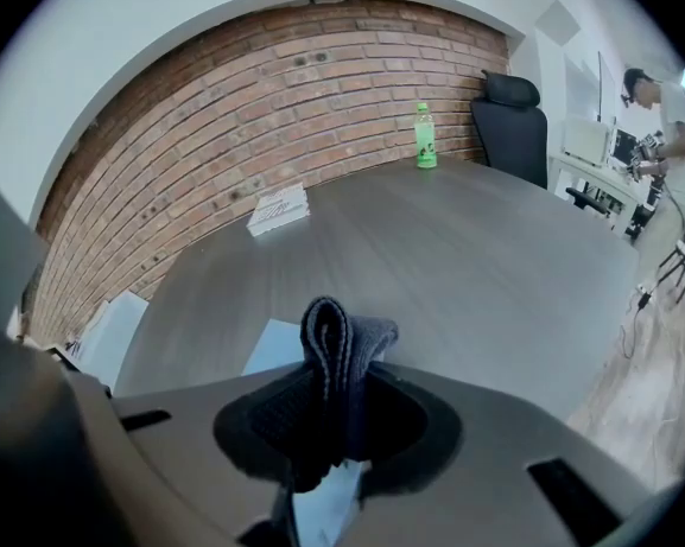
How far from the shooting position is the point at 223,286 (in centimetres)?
32.7

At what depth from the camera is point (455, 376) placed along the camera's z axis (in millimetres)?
134

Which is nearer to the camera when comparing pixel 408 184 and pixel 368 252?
pixel 368 252

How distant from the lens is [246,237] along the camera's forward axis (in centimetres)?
46.4

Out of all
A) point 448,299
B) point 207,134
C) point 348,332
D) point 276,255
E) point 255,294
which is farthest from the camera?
point 207,134

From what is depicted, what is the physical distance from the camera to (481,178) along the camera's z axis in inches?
15.66

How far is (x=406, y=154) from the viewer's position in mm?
647

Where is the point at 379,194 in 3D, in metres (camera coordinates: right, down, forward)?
(0.097, -0.208, 0.442)

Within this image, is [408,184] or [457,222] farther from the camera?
[408,184]

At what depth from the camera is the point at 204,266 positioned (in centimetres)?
42.2

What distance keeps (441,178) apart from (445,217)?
0.231m

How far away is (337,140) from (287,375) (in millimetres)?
716

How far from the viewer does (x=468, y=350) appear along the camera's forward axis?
0.146 m

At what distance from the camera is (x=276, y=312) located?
0.244 meters

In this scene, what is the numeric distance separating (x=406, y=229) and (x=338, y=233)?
13.0cm

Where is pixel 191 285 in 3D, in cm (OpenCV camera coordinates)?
(-37.9, 2.9, 36.9)

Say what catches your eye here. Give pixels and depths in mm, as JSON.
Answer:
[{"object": "folded dark navy cloth", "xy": [344, 337], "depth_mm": 96}]

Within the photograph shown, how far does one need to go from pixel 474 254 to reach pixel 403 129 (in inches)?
25.56
